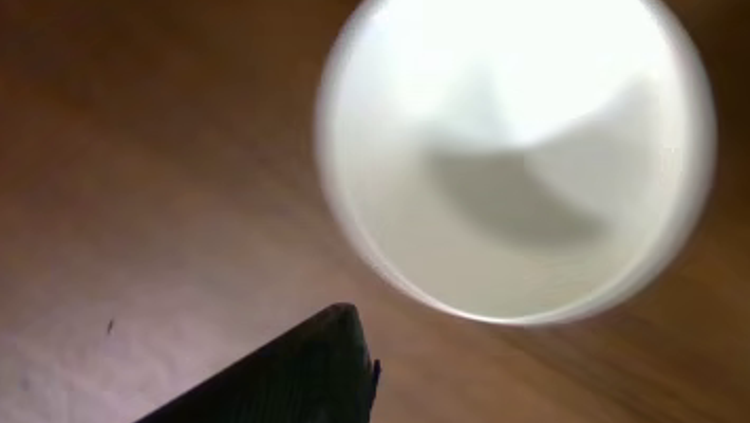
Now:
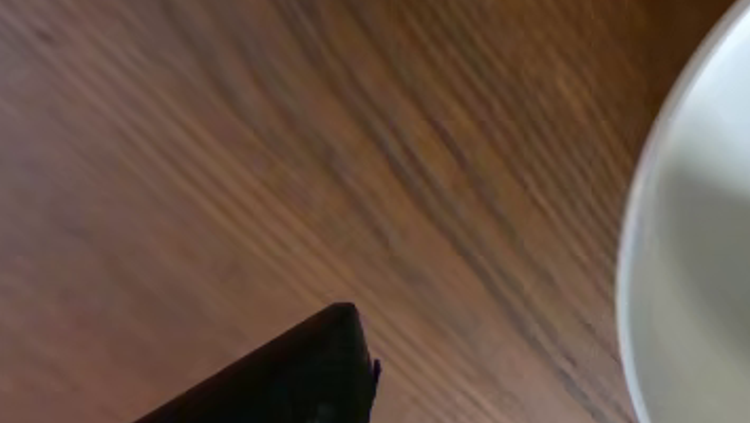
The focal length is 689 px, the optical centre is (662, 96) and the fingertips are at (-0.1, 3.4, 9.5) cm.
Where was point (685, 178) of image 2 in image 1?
[441, 158]
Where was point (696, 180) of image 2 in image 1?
[447, 157]
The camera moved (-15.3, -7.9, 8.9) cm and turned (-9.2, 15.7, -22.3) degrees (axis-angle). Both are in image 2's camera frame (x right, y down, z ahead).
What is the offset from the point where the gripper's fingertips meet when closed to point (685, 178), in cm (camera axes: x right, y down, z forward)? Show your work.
In image 1: (441, 158)
Lens distortion: small
Corrected for the turn = (441, 158) rotated by (9.2, -15.7, 22.3) degrees = (222, -92)
Shift in x = 222 - 685 = -463 px
Pixels from centre = 222 - 662 = -440 px
Depth = (focal length * move right - pixels from centre * move ahead) / shift = (689 * (-15.3) - (-440) * 8.9) / (-463) = (-10541.7 - (-3916)) / (-463) = -6625.7 / (-463) = 14.3 cm
Right of the camera = (x - centre x) * depth / focal length = (685 - 662) * 14.3 / 689 = 0.5 cm
Down from the camera = (y - centre y) * depth / focal length = (178 - 96) * 14.3 / 689 = 1.7 cm
From the fingertips = (right, down, depth) - fingertips = (0.5, 1.7, 14.3) - (-0.1, 3.4, 9.5) = (0.6, -1.7, 4.8) cm
Between the fingers? no
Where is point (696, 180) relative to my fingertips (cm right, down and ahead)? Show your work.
In image 1: (447, 157)
Lens distortion: small
Corrected for the turn = (447, 157) rotated by (9.2, -15.7, 22.3) degrees = (230, -90)
Shift in x = 230 - 696 = -466 px
Pixels from centre = 230 - 662 = -432 px
Depth = (focal length * move right - pixels from centre * move ahead) / shift = (689 * (-15.3) - (-432) * 8.9) / (-466) = (-10541.7 - (-3844.8)) / (-466) = -6696.9 / (-466) = 14.4 cm
Right of the camera = (x - centre x) * depth / focal length = (696 - 662) * 14.4 / 689 = 0.7 cm
Down from the camera = (y - centre y) * depth / focal length = (180 - 96) * 14.4 / 689 = 1.8 cm
From the fingertips = (right, down, depth) - fingertips = (0.7, 1.8, 14.4) - (-0.1, 3.4, 9.5) = (0.8, -1.6, 4.9) cm
Between the fingers? no
